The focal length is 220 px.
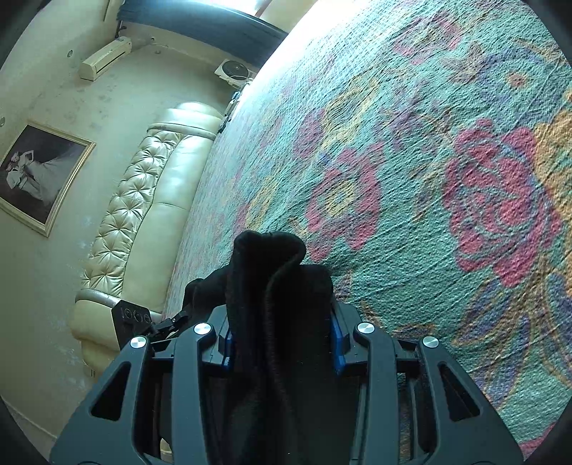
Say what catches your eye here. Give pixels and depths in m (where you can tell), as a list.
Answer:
- cream tufted headboard (143, 200): 1.203 m
- pants (272, 272)
- bed cover (429, 179): 0.092 m

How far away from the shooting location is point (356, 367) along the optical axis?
64 mm

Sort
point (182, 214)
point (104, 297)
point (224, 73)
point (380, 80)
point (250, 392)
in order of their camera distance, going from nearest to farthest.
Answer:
1. point (250, 392)
2. point (380, 80)
3. point (104, 297)
4. point (182, 214)
5. point (224, 73)

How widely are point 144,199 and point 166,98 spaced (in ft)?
4.27

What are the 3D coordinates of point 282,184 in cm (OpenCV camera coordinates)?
(-0.5, -5.4, 24.2)

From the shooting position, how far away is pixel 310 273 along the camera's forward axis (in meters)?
0.10

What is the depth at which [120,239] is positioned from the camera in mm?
1057

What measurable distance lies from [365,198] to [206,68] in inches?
118.18

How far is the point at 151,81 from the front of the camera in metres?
1.66

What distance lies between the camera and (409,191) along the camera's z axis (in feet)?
0.33

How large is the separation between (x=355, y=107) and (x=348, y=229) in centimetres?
11.8

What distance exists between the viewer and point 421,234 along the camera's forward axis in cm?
9.0

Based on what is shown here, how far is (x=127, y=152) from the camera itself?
4.598 feet

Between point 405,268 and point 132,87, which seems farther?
point 132,87

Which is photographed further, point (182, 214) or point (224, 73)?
point (224, 73)

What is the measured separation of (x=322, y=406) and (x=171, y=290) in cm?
110.8

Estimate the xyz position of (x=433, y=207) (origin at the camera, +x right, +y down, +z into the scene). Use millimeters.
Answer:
(68, -12, 87)

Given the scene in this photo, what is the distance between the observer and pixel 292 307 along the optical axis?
9.6 centimetres
